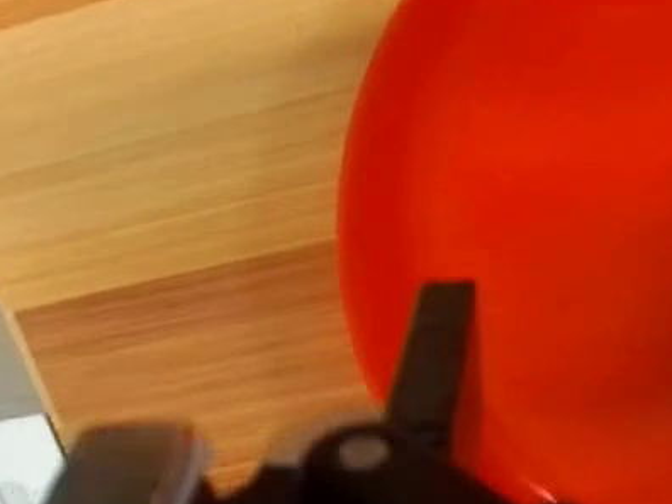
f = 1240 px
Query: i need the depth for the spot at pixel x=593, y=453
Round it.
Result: 26 cm
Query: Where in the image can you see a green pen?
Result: This image doesn't seem to have a green pen in it.
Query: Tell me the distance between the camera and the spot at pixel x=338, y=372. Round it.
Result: 29 cm
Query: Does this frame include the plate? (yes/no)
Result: yes
